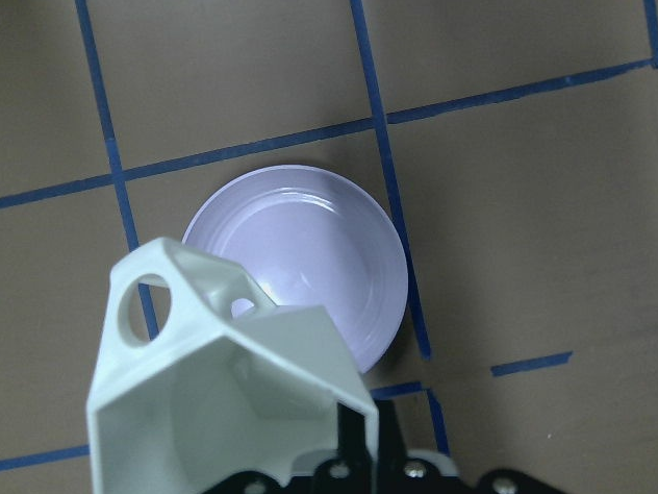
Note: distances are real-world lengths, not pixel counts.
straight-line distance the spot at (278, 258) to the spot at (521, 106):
25.1 cm
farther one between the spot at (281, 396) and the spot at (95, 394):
The spot at (281, 396)
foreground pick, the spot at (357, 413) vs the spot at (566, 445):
The spot at (357, 413)
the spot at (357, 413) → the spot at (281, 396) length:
8.3 cm
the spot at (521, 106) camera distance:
41.8 cm
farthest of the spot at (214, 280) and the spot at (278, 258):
The spot at (278, 258)
